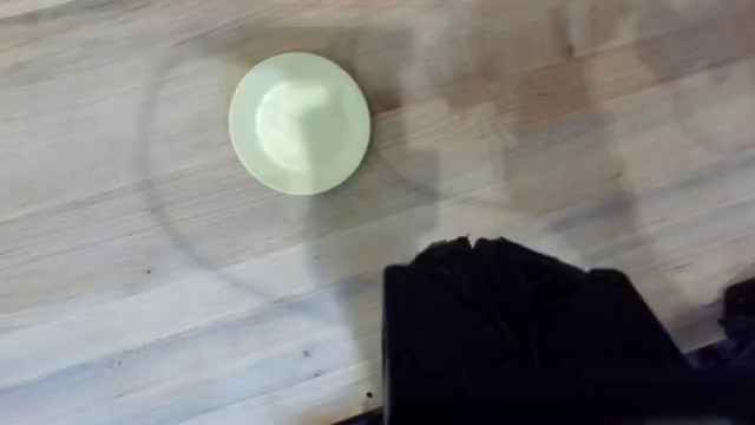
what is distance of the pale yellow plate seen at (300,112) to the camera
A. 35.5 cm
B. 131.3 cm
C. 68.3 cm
A
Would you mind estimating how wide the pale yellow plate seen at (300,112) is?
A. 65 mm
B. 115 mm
B
